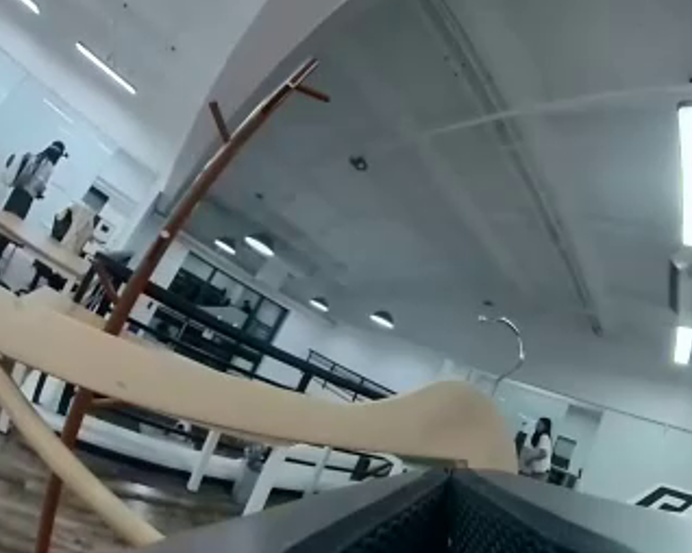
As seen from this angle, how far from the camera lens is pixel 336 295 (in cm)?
649.0

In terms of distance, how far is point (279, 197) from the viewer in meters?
5.48

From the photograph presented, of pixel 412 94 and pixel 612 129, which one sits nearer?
pixel 612 129

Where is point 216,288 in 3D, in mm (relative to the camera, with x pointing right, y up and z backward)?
(-2544, -207, -6587)

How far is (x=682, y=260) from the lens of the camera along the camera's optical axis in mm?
1627

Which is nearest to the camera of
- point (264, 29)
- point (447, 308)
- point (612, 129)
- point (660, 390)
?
point (264, 29)

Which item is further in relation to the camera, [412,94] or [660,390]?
[660,390]

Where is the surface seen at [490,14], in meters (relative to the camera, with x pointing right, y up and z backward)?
(0.798, 1.710, -1.682)

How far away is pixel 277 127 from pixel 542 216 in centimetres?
321.9

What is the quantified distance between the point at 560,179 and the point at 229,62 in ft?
8.68

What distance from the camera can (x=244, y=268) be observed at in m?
6.71

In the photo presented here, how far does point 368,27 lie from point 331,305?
192.65 inches

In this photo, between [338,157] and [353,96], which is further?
[338,157]

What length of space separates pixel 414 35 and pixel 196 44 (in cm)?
295.7

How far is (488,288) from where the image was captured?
15.498 feet

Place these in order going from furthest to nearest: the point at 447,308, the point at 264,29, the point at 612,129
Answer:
1. the point at 447,308
2. the point at 612,129
3. the point at 264,29

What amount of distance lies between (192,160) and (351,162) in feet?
5.21

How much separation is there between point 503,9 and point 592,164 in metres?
1.40

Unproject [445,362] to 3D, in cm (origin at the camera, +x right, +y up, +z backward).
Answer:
(177.7, -158.7, -570.1)

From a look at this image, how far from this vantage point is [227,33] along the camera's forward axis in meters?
3.31

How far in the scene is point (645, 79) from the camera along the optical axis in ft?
4.39

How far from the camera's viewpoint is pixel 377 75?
2.65 metres

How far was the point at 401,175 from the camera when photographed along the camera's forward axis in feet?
11.78
